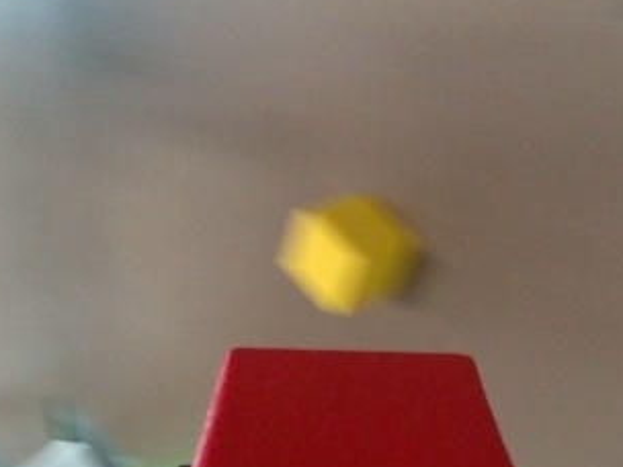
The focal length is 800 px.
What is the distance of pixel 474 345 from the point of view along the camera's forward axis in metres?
0.461

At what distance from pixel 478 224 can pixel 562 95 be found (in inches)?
3.64

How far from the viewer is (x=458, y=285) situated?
458mm

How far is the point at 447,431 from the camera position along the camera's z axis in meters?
0.127

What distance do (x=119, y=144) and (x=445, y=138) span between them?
1.241 ft

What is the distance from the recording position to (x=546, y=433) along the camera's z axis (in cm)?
43.8

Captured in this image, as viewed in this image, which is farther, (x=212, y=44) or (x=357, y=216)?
(x=212, y=44)

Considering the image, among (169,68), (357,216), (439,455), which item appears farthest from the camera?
(169,68)

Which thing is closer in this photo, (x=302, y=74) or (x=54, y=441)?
(x=302, y=74)

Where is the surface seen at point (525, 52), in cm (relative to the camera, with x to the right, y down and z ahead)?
(10.5, -8.9, 37.8)

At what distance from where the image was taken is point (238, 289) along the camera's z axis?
64.1cm

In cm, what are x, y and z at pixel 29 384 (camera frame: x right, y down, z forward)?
(-37.1, 20.1, 111.0)

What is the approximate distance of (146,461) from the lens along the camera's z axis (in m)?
0.885

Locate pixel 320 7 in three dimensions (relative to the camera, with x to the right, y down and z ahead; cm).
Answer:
(0.6, -13.7, 47.9)

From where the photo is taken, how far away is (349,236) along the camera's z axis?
0.458 m

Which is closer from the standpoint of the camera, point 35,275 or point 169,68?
point 169,68

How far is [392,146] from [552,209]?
0.366 feet

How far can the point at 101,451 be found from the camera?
3.202 ft

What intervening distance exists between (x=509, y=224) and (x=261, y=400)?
11.91 inches

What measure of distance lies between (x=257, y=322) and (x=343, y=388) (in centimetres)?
49.7

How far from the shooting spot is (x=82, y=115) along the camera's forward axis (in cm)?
76.3

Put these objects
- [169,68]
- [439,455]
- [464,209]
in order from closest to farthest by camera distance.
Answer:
[439,455] < [464,209] < [169,68]

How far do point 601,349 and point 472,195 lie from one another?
4.21 inches
